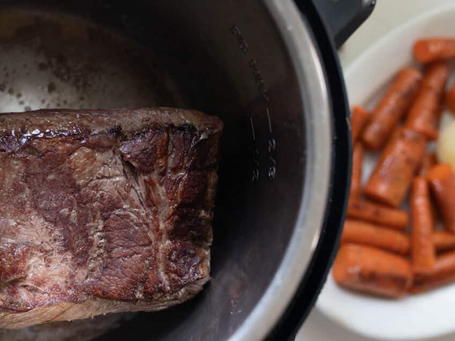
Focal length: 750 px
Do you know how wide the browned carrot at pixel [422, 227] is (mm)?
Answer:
Just about 15 mm.
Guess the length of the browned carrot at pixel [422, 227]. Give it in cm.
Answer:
Probably 6.5 cm.
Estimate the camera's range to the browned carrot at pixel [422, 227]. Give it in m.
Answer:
Close to 0.505 m.
